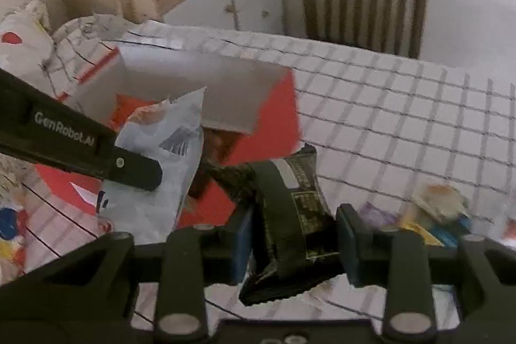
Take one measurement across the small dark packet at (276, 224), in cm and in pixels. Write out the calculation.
Physical size ~ 4.6 cm
Opposite edges: (259, 162), (296, 294)
Size in pixels = sqrt((296 - 259)**2 + (294 - 162)**2) = 137 px
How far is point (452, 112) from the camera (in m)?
0.493
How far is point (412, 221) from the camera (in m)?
0.364
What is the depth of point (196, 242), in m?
0.088
